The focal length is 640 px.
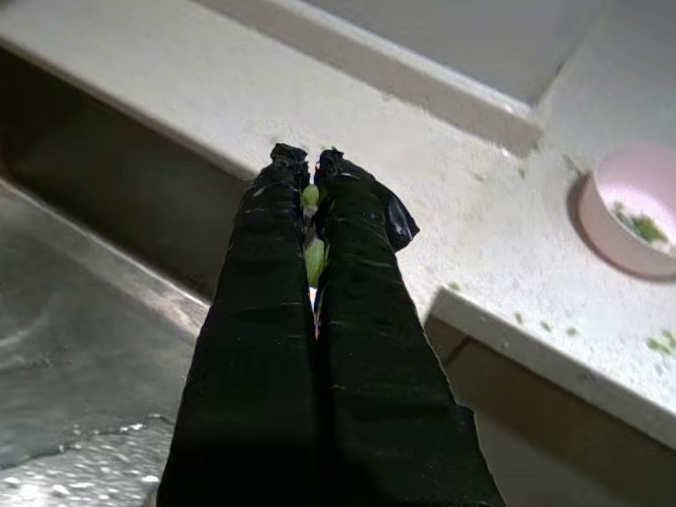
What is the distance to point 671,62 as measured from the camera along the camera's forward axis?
29.68 inches

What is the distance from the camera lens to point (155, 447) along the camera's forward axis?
0.58 m

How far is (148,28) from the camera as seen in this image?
23.01 inches

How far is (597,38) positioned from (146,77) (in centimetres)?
50.0

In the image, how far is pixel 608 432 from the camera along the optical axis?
0.56 meters

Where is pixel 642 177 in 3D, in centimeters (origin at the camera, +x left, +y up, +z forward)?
(-26.3, 6.8, 60.1)

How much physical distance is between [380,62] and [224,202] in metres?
0.19

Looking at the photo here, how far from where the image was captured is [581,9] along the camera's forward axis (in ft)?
1.67

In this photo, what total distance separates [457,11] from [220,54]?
0.705 ft

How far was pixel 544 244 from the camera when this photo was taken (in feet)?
1.83

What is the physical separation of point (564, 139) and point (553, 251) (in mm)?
138

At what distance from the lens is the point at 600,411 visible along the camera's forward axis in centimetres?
54.1

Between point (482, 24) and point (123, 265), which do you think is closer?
point (482, 24)

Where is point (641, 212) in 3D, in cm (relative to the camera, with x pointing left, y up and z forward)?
(-26.0, 3.7, 59.9)

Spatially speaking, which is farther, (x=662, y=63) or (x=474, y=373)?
(x=662, y=63)

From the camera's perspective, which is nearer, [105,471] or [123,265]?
[105,471]

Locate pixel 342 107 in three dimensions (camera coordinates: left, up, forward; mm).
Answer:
(-3, 134, 587)

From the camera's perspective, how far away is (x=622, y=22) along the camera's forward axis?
2.555 ft

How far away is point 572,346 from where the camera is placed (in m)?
0.51

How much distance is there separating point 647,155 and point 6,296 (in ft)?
2.04

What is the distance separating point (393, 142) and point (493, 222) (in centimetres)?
10.9
